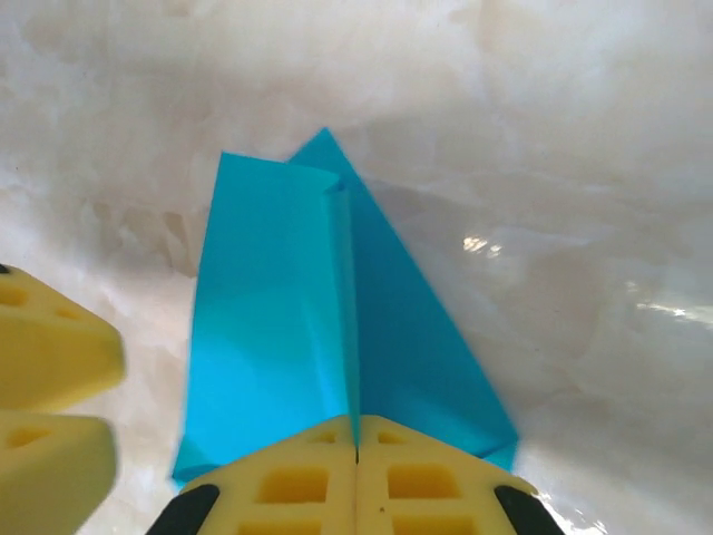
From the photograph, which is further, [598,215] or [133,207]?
[133,207]

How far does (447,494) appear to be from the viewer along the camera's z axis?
70 mm

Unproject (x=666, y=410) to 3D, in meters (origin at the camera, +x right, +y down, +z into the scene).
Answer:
(0.070, 0.031, 0.097)

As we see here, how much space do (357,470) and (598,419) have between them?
6.8 cm

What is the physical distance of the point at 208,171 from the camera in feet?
0.46

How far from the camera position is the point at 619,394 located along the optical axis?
10.1 cm

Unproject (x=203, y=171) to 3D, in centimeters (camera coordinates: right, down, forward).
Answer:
(-5.0, -3.3, 14.2)

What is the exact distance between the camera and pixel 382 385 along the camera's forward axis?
0.388 feet

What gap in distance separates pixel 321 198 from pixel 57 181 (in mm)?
118

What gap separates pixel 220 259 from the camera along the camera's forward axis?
139mm

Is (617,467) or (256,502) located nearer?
(256,502)

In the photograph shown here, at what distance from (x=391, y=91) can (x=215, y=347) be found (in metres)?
0.09

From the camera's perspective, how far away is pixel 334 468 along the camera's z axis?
0.224ft

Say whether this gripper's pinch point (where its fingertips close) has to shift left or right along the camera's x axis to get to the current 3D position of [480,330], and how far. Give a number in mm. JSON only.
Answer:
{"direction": "right", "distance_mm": 31}

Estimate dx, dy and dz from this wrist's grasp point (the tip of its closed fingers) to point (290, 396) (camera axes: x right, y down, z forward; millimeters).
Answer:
(-21, 2, 38)

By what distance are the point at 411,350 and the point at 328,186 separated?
0.166 ft

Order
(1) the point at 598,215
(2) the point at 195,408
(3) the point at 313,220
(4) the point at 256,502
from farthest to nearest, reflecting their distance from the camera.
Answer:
1. (2) the point at 195,408
2. (3) the point at 313,220
3. (1) the point at 598,215
4. (4) the point at 256,502

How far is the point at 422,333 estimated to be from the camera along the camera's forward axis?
4.54 inches

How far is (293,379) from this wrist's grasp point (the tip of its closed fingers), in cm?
4.2

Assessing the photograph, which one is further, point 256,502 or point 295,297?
point 295,297

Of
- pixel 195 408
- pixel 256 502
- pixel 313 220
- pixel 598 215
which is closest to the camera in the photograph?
pixel 256 502

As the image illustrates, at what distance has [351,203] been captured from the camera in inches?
4.78

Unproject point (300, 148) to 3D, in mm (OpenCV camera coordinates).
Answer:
(-17, -36, 128)

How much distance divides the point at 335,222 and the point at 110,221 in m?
0.09

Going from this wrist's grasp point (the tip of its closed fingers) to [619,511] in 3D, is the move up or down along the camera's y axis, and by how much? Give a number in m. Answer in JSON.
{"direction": "down", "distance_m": 0.021}

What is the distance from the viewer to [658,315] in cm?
9.7

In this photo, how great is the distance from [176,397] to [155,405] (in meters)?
0.01
